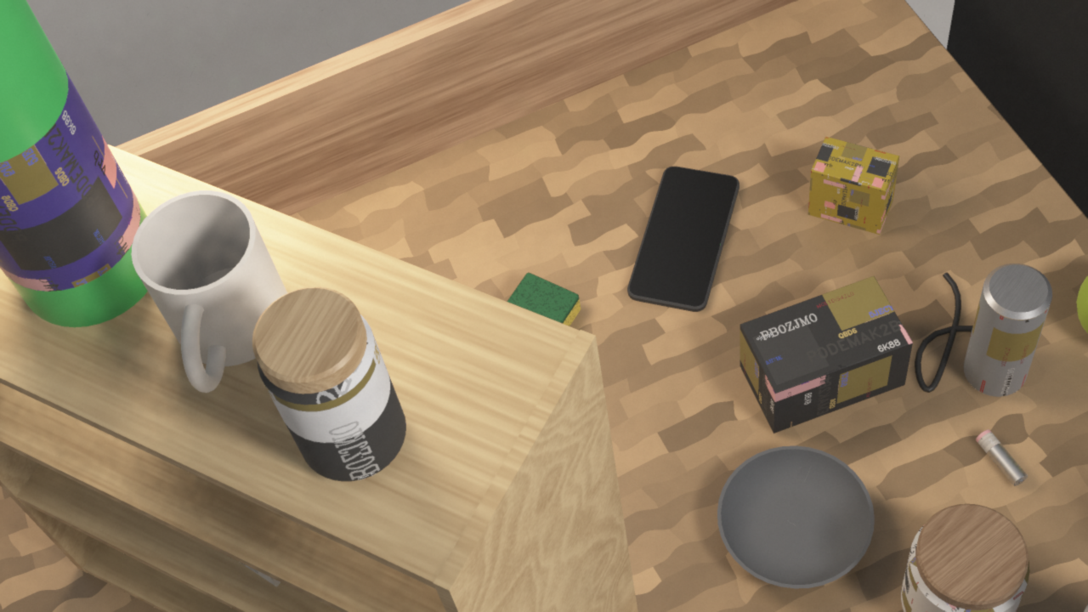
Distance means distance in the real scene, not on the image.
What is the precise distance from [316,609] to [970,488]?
546 mm

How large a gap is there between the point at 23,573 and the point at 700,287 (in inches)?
25.40

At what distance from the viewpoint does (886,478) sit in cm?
127.8

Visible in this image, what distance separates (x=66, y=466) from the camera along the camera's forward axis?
1.025 metres

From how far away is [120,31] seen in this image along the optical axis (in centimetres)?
275.6

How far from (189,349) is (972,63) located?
119.2 centimetres

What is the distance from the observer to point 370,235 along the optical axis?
1.470m

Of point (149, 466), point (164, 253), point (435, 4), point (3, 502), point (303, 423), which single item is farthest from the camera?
point (435, 4)

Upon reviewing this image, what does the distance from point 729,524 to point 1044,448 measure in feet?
0.898

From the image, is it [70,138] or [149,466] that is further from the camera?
[149,466]

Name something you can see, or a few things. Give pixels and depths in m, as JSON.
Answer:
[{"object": "mug", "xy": [200, 257], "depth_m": 0.899}, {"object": "battery", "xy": [1001, 457], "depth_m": 1.262}]

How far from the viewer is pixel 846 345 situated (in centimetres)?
126.6

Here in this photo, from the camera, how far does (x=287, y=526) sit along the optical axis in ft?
3.228

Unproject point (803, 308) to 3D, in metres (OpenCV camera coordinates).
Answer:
(0.219, 0.002, 1.289)

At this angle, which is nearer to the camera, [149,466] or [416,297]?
[416,297]

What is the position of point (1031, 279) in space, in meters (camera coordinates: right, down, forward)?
(0.386, -0.021, 1.210)

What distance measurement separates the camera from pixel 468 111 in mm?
1487

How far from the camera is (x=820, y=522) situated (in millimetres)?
1259
